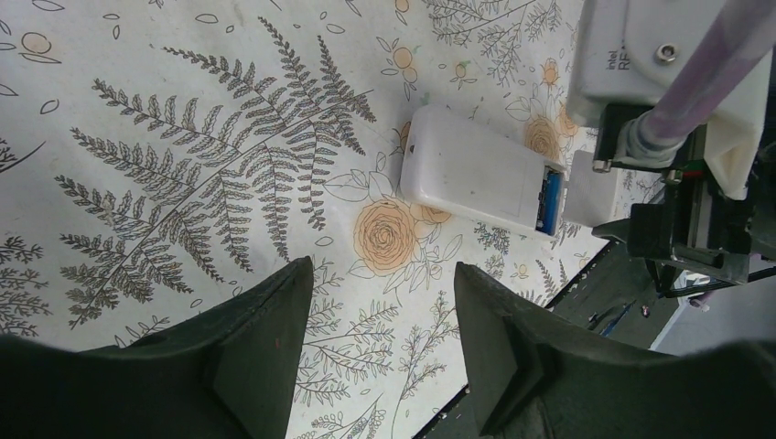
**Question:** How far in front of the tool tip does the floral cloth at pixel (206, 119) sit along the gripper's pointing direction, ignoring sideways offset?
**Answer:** approx. 5.8 cm

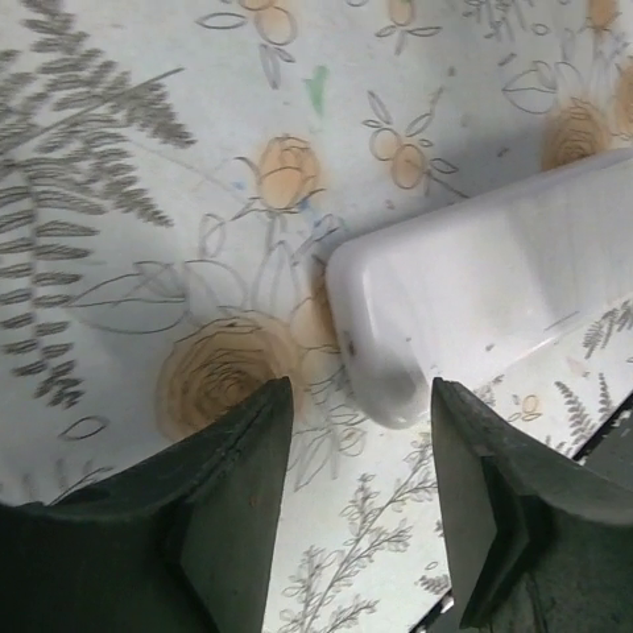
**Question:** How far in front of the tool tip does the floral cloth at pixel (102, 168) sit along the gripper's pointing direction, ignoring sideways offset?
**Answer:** approx. 2.1 cm

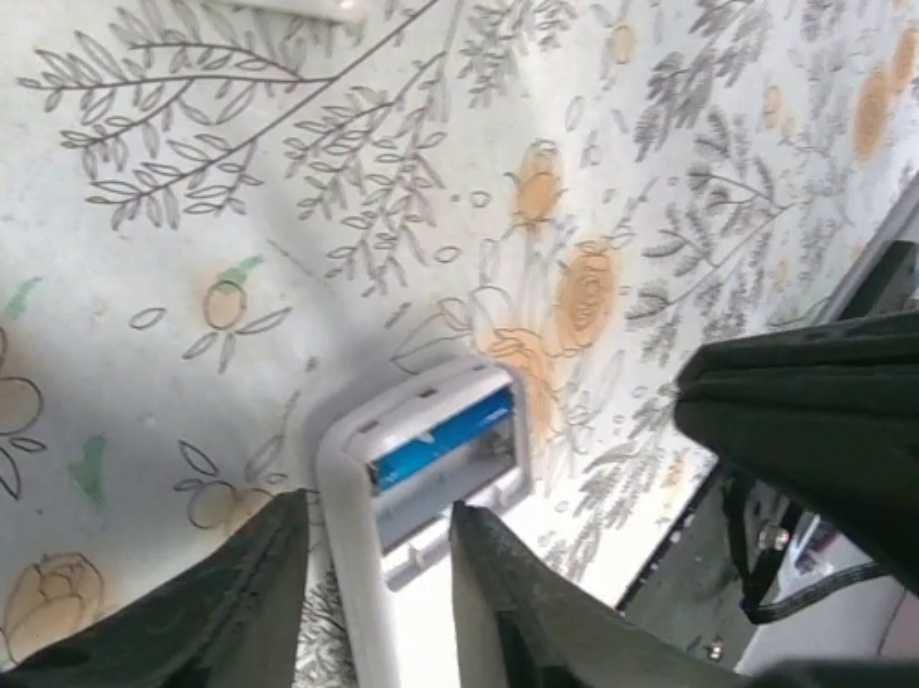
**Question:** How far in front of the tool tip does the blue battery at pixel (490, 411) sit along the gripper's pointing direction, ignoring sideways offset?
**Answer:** approx. 3.1 cm

